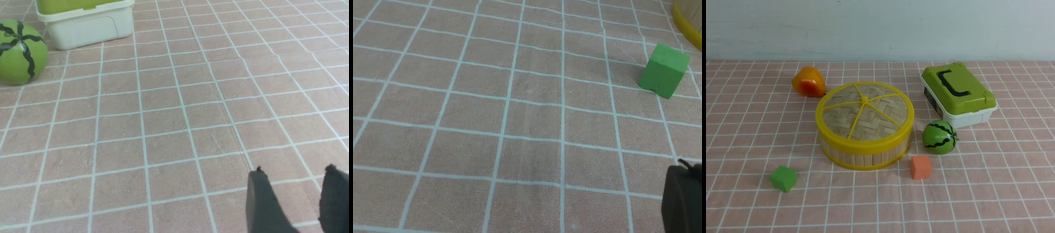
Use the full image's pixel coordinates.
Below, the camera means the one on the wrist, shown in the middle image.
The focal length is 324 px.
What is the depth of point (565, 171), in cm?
24.1
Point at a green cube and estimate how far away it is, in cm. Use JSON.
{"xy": [664, 70], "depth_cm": 30.6}
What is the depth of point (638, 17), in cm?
42.7
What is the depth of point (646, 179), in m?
0.250
